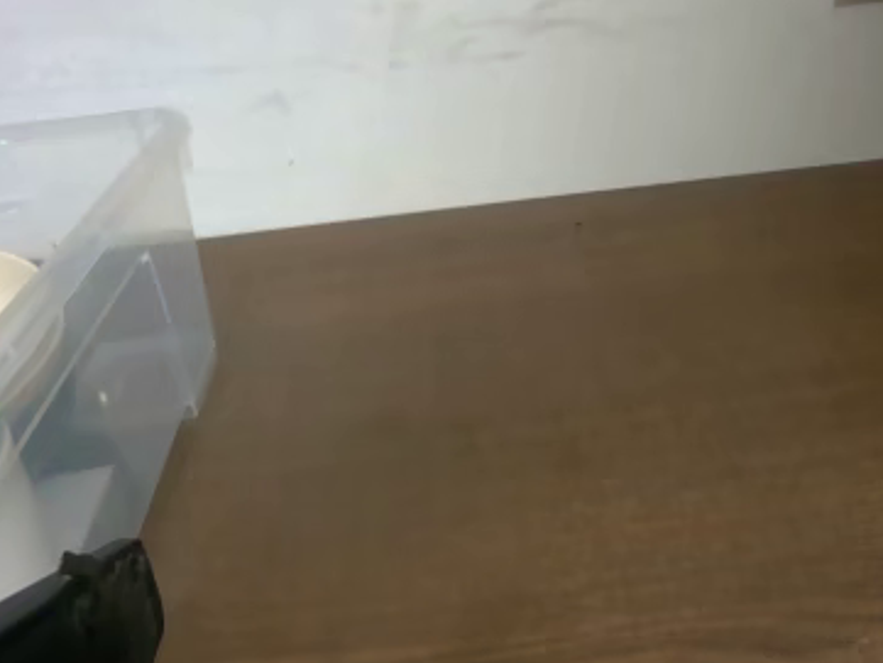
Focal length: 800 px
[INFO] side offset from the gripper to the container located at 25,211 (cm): 27.6 to the left
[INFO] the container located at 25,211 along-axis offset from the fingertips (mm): 326
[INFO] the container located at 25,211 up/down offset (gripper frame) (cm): 6.5 down
